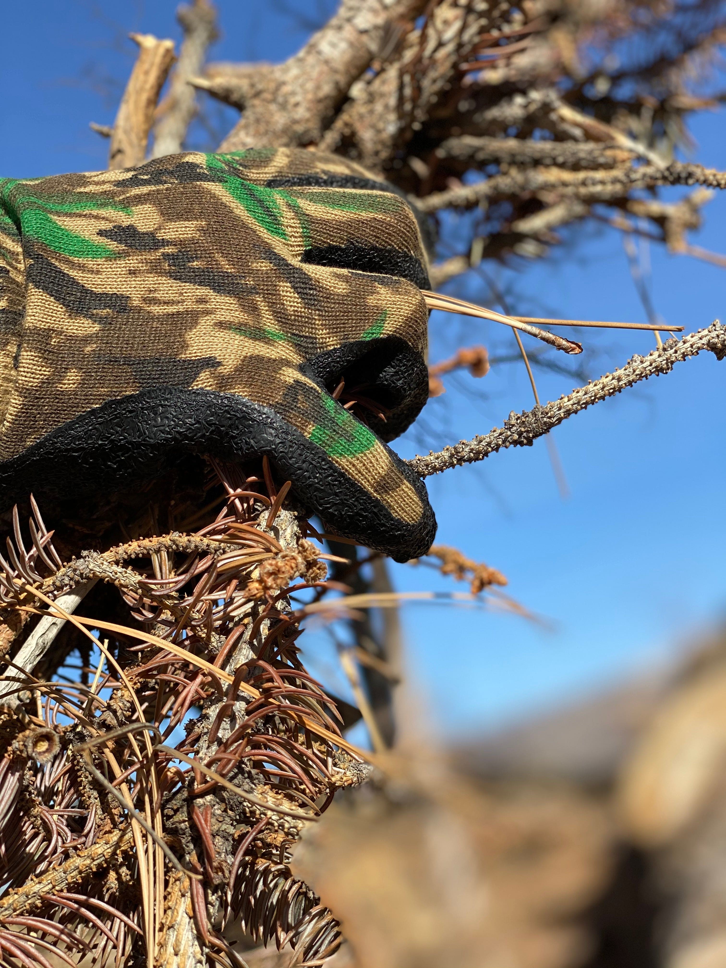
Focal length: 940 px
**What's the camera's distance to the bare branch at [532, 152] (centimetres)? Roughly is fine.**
About 39 centimetres

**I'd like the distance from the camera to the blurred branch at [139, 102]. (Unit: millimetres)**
About 383 millimetres

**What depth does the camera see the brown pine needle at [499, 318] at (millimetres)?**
About 238 millimetres

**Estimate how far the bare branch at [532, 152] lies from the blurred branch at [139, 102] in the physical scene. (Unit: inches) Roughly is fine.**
About 6 inches

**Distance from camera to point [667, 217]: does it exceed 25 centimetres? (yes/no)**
Yes

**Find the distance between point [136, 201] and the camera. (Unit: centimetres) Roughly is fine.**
About 24 centimetres

